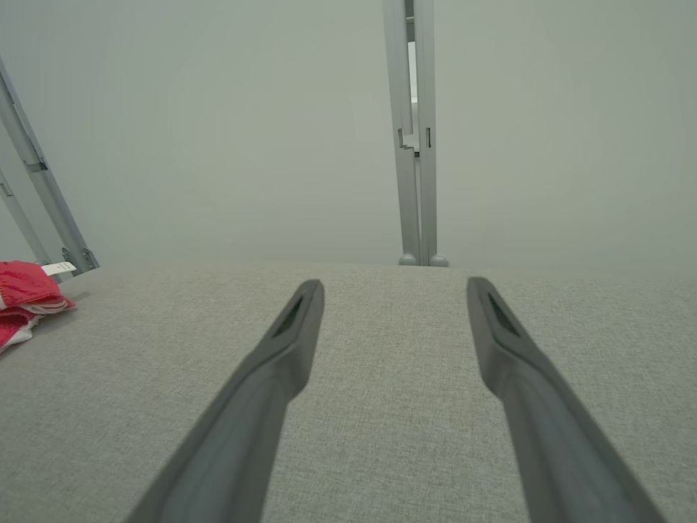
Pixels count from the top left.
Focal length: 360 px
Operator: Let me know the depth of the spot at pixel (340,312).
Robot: about 15 in
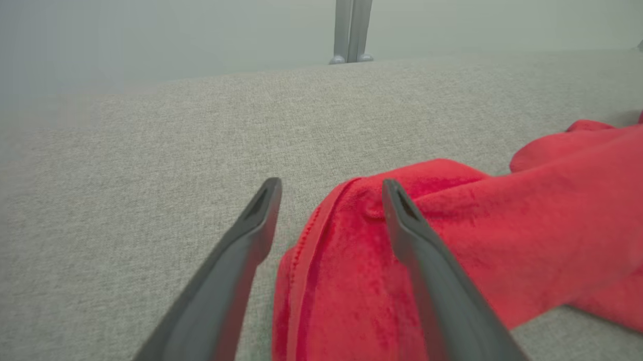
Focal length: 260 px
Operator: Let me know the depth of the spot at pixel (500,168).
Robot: about 7 in
